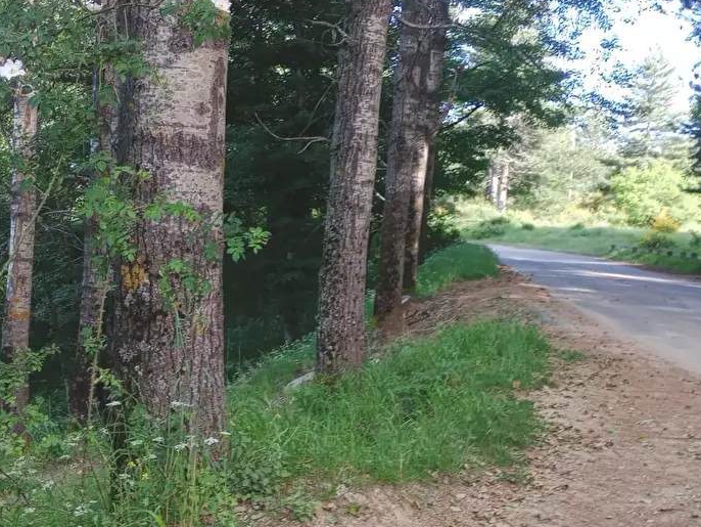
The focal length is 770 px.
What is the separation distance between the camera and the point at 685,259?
22863 mm

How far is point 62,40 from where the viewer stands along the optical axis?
3.87m

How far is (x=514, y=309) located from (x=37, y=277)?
10752mm

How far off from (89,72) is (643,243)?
96.6ft

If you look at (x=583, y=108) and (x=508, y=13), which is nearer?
(x=508, y=13)

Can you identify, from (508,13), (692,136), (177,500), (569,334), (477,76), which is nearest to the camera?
(177,500)

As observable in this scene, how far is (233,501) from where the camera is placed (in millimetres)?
4083

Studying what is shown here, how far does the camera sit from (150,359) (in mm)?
4165

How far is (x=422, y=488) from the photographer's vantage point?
5281mm

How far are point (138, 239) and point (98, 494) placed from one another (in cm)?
133

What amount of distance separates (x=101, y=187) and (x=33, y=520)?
1.64 metres

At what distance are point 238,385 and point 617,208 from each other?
173 ft

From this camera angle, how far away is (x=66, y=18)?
376cm

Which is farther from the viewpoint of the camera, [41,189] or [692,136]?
[692,136]

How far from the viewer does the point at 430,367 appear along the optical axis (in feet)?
24.9

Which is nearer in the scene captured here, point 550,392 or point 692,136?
point 550,392

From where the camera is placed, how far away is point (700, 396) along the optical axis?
24.2ft

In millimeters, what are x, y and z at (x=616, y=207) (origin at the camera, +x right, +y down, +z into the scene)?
(20133, -4248, 57453)

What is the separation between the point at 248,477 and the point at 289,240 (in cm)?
1295

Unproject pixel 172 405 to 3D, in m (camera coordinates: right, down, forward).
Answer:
(-0.93, 0.74, 4.03)

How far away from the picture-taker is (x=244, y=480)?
4700 mm

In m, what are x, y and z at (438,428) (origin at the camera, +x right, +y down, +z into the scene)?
(0.70, 1.31, 6.04)

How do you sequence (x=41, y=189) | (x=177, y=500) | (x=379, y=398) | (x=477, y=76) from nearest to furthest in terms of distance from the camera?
(x=177, y=500)
(x=41, y=189)
(x=379, y=398)
(x=477, y=76)
